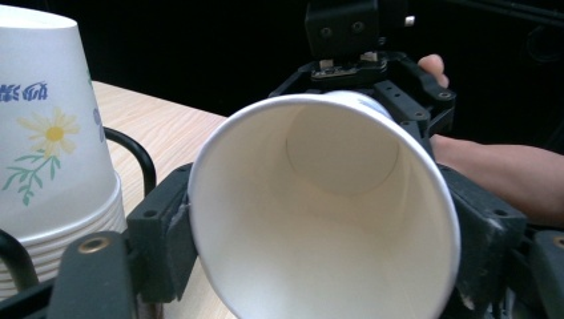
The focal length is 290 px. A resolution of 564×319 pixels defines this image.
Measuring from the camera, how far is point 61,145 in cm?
11.3

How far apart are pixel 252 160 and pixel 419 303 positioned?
5.9cm

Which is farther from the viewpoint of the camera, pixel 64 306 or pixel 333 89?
pixel 333 89

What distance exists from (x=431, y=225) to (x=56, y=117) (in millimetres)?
132

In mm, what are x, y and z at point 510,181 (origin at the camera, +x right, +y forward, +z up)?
(210, 264, -20)

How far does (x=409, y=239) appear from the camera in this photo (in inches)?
3.12

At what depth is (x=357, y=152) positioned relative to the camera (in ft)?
0.345

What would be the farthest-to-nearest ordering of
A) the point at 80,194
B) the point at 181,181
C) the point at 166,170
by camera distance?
the point at 166,170
the point at 80,194
the point at 181,181

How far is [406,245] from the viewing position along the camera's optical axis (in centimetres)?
7.9

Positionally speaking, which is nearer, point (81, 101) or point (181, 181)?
point (181, 181)

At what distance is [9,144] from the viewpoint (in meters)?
0.101

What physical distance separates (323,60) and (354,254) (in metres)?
0.138

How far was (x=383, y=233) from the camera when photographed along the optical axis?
91 mm

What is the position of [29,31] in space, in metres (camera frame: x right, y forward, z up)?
(-0.085, 0.096, 0.043)

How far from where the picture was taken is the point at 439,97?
0.146 metres

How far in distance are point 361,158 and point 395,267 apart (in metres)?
0.040

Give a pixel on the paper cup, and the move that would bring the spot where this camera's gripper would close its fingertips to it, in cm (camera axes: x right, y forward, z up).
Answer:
[322,208], offset (0.6, 0.1, -1.2)

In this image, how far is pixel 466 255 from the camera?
6.4cm
